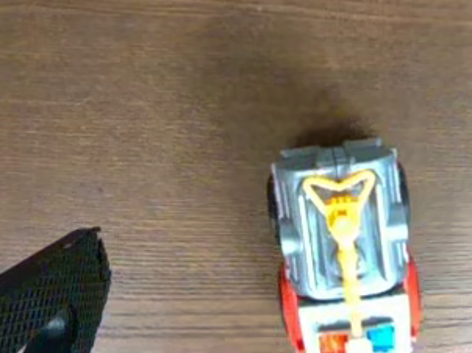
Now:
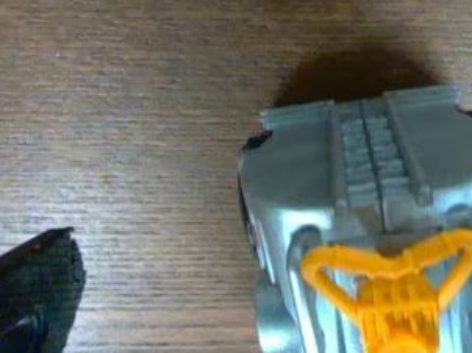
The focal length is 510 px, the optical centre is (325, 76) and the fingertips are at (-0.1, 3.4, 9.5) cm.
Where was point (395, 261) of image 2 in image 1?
[340, 183]
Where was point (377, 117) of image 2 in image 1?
[339, 149]
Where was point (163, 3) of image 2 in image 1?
[228, 100]
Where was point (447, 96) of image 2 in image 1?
[374, 142]
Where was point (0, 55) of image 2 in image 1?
[135, 127]
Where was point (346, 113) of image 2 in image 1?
[324, 150]
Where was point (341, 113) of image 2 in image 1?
[322, 150]
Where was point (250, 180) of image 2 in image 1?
[280, 166]
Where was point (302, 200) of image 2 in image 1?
[302, 168]
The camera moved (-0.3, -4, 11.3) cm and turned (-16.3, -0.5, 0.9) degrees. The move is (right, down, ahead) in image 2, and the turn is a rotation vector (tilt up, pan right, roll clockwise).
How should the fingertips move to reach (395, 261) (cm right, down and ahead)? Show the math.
Match in image 1: (340, 183)
Lens distortion: small
Without the rotation = (340, 183) rotated by (16.3, 0.5, -0.9) degrees = (345, 36)
Parallax in y = 36 - 261 = -225 px
Pixels from centre = 36 - 76 = -40 px
Depth = (focal length * move down - pixels from centre * move ahead) / parallax = (510 * (-4) - (-40) * 11.3) / (-225) = (-2040 - (-452)) / (-225) = -1588 / (-225) = 7.1 cm
Right of the camera = (x - centre x) * depth / focal length = (395 - 325) * 7.1 / 510 = 1.0 cm
Down from the camera = (y - centre y) * depth / focal length = (261 - 76) * 7.1 / 510 = 2.6 cm
Offset = (right, down, depth) - fingertips = (1.0, 2.6, 7.1) - (-0.1, 3.4, 9.5) = (1.1, -0.8, -2.4) cm
Would the fingertips close on that exact spot? maybe
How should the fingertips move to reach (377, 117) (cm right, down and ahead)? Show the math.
Match in image 1: (339, 149)
Lens distortion: small
Without the rotation = (339, 149) rotated by (16.3, 0.5, -0.9) degrees = (343, 3)
Parallax in y = 3 - 117 = -114 px
Pixels from centre = 3 - 76 = -73 px
Depth = (focal length * move down - pixels from centre * move ahead) / parallax = (510 * (-4) - (-73) * 11.3) / (-114) = (-2040 - (-824.9)) / (-114) = -1215.1 / (-114) = 10.7 cm
Right of the camera = (x - centre x) * depth / focal length = (377 - 325) * 10.7 / 510 = 1.1 cm
Down from the camera = (y - centre y) * depth / focal length = (117 - 76) * 10.7 / 510 = 0.9 cm
Offset = (right, down, depth) - fingertips = (1.1, 0.9, 10.7) - (-0.1, 3.4, 9.5) = (1.2, -2.5, 1.2) cm
Would the fingertips close on that exact spot? no
